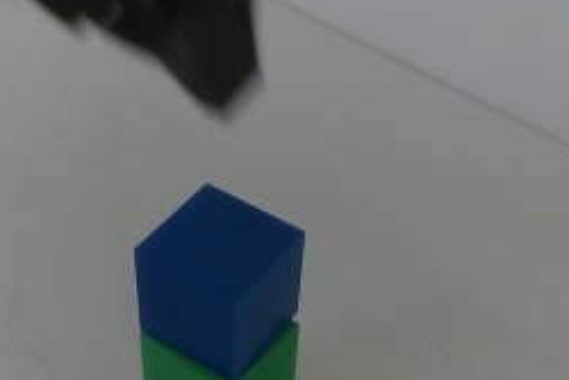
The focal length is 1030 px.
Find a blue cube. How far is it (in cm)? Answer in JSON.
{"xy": [219, 258], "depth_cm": 40.9}
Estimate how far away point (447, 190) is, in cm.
67.5
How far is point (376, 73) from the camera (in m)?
0.76
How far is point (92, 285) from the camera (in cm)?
59.7
